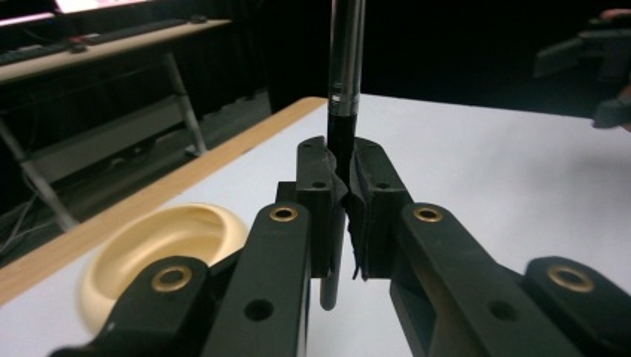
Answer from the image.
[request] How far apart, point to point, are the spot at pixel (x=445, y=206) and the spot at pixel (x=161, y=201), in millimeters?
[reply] 369mm
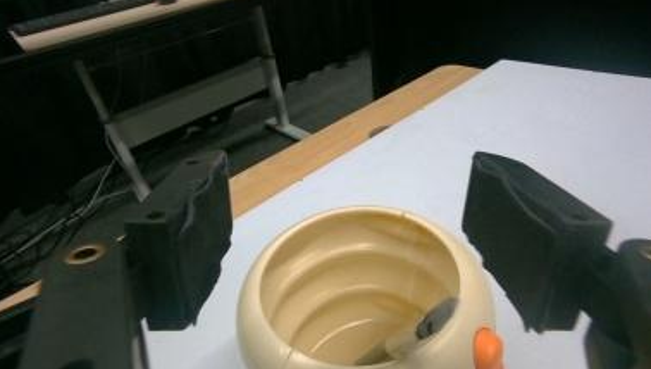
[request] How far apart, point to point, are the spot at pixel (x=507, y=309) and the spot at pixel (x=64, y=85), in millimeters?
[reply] 1691mm
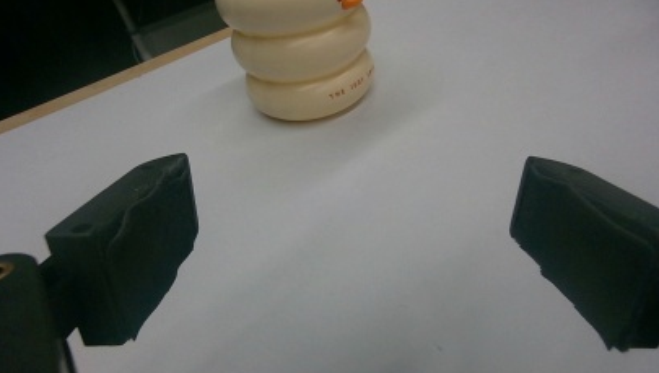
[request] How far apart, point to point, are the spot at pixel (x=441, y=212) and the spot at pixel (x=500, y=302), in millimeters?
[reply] 54mm
